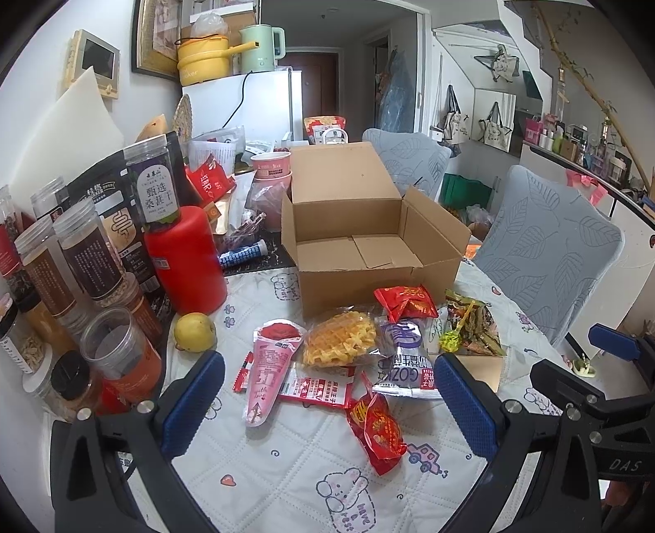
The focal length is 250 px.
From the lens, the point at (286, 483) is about 0.6 ft away.
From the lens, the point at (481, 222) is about 5.7 ft away.
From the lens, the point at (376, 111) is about 8.5 ft away.
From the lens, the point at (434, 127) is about 5.6 ft away.
